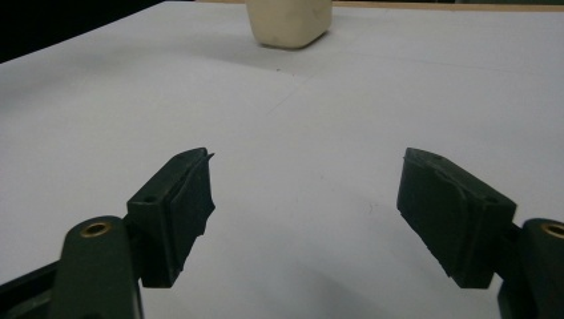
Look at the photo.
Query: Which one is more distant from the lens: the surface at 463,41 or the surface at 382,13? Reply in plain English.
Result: The surface at 382,13 is further away.
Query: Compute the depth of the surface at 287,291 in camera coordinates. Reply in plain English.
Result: Depth: 13 cm.
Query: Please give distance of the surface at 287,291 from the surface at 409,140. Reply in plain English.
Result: roughly 13 cm
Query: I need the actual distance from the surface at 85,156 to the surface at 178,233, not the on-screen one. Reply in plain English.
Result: Just about 21 cm.
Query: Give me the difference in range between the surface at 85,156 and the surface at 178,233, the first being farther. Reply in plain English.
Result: 16 cm behind.
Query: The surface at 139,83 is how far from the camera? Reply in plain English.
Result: It's about 33 cm away.
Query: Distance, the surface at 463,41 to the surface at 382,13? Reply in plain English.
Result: Roughly 13 cm in a straight line.
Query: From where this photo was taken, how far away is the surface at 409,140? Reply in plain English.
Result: Maybe 19 cm.
